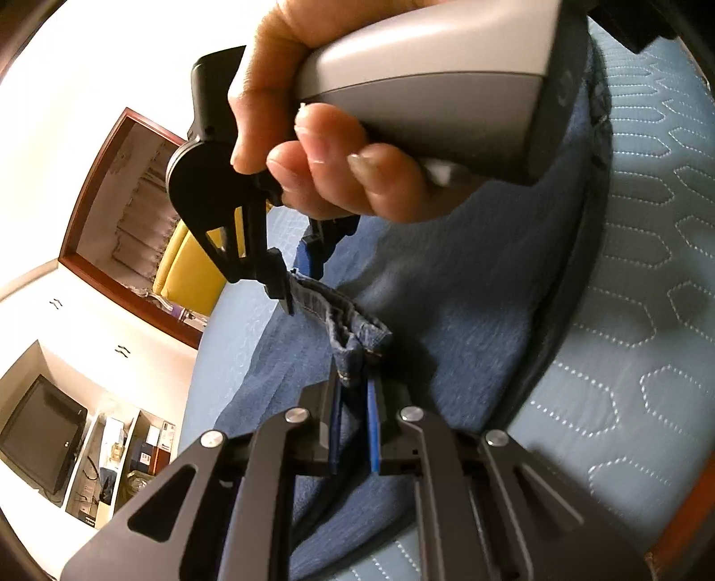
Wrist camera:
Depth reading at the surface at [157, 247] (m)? about 3.11 meters
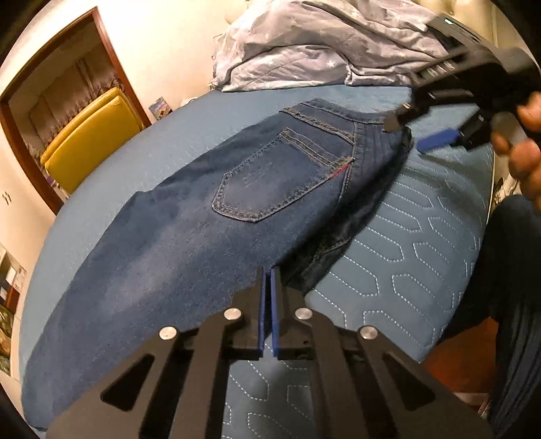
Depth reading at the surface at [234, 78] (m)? about 0.86 meters
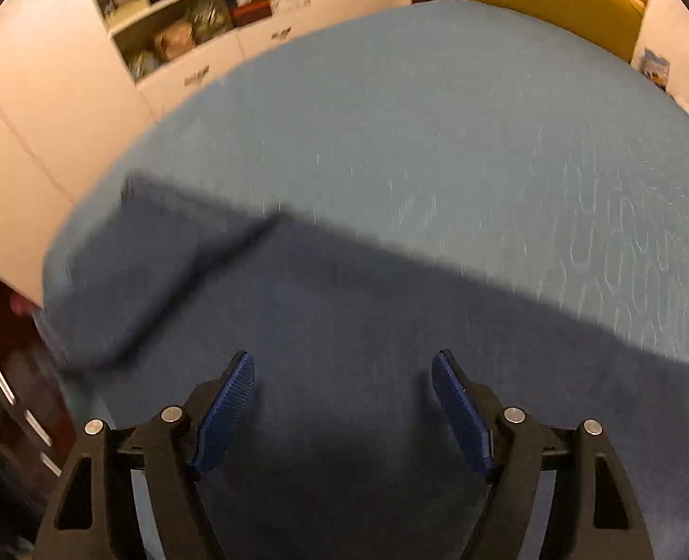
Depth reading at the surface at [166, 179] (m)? about 0.26 meters
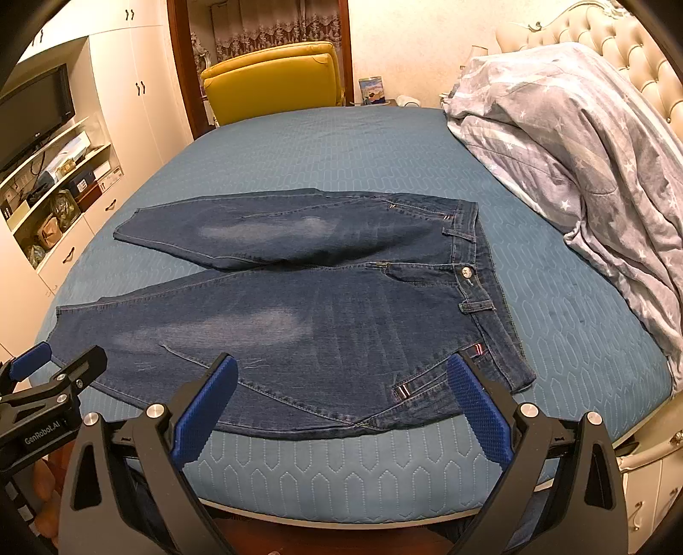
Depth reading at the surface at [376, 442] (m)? about 0.24 meters
